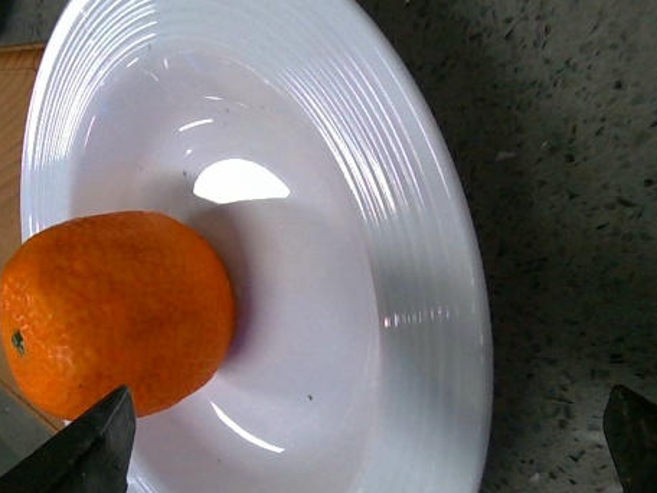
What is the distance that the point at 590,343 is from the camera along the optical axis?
0.420ft

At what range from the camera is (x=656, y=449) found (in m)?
0.089

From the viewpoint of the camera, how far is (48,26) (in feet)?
0.890

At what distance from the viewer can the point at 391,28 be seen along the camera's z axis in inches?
5.84

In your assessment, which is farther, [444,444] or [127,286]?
[127,286]

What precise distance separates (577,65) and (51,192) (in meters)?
0.200

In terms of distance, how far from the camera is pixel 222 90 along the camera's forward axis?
17.6cm

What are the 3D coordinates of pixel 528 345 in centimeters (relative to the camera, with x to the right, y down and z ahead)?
(4.7, 2.4, 13.7)

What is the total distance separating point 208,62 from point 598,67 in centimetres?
10.4

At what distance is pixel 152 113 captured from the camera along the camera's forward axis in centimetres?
19.7

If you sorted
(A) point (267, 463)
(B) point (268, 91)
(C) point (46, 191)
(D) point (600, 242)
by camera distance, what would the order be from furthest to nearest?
(C) point (46, 191) > (A) point (267, 463) > (B) point (268, 91) > (D) point (600, 242)

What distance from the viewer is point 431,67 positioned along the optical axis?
0.143m

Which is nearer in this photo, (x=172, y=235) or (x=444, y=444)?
(x=444, y=444)

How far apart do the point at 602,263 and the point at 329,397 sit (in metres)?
0.087

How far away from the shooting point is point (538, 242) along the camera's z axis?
0.132m

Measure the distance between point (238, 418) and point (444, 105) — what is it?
12.9cm

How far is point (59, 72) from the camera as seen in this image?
7.92 inches

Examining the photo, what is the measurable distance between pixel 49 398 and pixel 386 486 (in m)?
0.099

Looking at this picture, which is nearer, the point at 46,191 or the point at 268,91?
the point at 268,91

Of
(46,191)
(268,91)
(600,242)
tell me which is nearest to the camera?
(600,242)

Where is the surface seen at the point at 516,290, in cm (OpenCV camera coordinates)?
(4.5, 1.1, 13.7)

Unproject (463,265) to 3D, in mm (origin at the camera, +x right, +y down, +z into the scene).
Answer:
(27, 4, 117)

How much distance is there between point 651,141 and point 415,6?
2.51 inches
